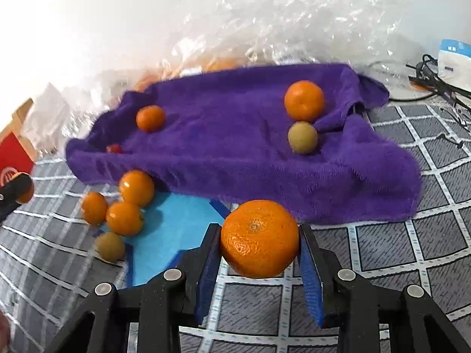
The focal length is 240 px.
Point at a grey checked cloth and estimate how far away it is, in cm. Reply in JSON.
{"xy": [427, 235], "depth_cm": 12.5}
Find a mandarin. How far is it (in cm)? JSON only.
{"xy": [259, 238], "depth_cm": 10.0}
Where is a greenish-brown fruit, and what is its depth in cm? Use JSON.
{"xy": [110, 247], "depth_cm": 15.5}
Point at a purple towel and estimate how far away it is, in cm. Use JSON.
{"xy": [240, 147], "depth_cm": 23.1}
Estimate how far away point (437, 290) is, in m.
0.096
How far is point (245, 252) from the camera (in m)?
0.098
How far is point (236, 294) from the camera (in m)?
0.130
